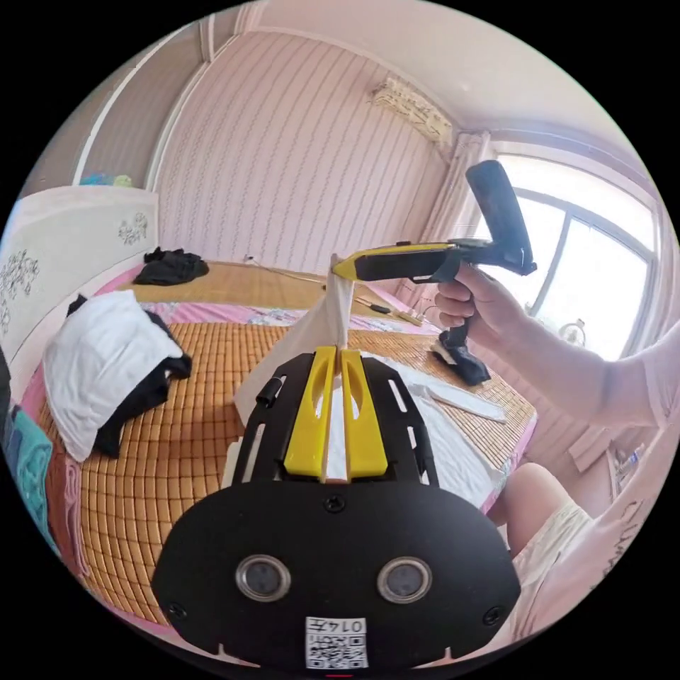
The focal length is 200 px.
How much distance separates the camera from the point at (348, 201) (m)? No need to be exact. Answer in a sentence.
The distance between the lens and the point at (348, 201) is 1.6 m.
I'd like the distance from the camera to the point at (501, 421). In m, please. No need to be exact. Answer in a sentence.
From where the picture was taken, the point at (501, 421) is about 0.7 m away.
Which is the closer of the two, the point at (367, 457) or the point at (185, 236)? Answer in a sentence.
Looking at the point at (367, 457) and the point at (185, 236), what sits nearer the lens is the point at (367, 457).
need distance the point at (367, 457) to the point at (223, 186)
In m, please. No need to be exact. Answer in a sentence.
The actual distance between the point at (367, 457) and the point at (223, 186) is close to 1.9 m.
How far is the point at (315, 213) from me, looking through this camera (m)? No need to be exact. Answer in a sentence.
From where the picture was taken, the point at (315, 213) is about 1.6 m away.
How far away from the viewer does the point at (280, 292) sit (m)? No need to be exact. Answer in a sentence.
Along the camera's viewing axis, the point at (280, 292) is 1.3 m out.
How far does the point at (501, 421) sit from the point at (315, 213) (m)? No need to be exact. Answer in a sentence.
The distance separating the point at (315, 213) and the point at (501, 421) is roughly 2.0 m.
